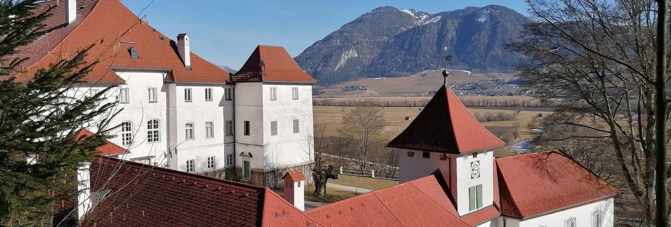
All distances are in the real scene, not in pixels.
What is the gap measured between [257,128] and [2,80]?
25.5m

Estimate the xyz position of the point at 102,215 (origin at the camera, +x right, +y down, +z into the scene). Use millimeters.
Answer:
(-5512, 2409, 11664)

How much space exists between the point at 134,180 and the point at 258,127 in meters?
18.7

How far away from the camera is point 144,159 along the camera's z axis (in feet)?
90.8

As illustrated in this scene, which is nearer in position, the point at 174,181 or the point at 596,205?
the point at 174,181

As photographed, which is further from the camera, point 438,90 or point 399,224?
point 438,90

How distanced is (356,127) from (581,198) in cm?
3492

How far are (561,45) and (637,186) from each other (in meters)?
6.07

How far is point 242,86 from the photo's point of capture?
32469 millimetres

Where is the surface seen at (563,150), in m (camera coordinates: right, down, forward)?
(12.52, 2.02, 27.06)

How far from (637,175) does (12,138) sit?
1964 centimetres

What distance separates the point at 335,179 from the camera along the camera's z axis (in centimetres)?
3806

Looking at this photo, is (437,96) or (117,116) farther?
(117,116)

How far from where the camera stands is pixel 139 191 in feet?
41.2

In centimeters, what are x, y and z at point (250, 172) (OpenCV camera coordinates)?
(-560, 393, 3256)

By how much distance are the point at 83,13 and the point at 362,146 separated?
28690 millimetres

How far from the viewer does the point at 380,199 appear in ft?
47.0

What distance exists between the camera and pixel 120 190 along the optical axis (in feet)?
42.5

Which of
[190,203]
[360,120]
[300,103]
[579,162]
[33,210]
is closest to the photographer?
[33,210]

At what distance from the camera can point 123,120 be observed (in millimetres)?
27125

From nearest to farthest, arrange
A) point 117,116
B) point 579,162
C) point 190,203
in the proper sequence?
point 190,203 → point 579,162 → point 117,116

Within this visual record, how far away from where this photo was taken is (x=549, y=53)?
18156 mm

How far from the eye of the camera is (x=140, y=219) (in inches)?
448
